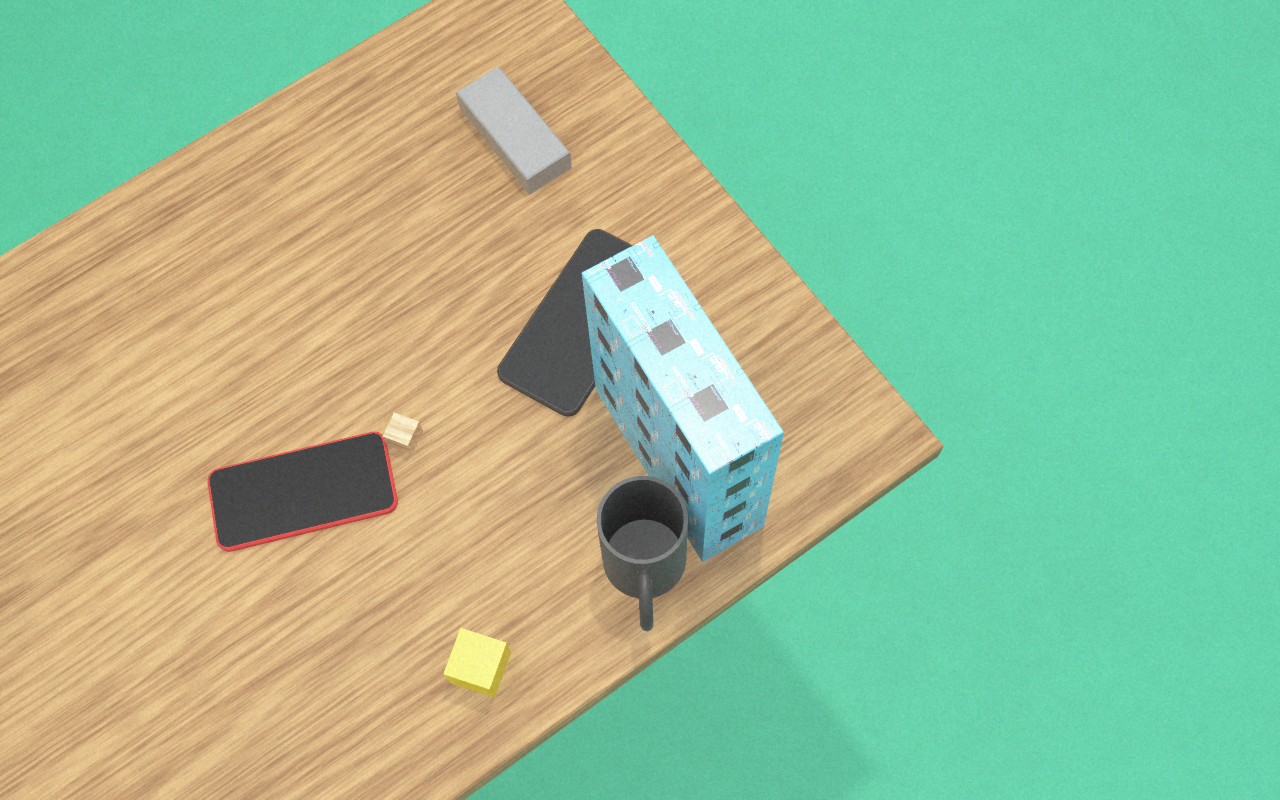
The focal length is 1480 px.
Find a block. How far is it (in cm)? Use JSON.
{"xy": [514, 130], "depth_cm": 126.4}
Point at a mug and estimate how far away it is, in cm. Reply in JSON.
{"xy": [643, 534], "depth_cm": 115.6}
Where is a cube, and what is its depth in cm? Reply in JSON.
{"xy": [477, 662], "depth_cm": 108.9}
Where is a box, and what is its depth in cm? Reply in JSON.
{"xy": [680, 395], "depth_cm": 96.9}
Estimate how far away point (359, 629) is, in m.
1.137
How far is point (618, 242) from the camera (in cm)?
124.5
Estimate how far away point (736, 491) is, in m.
1.023
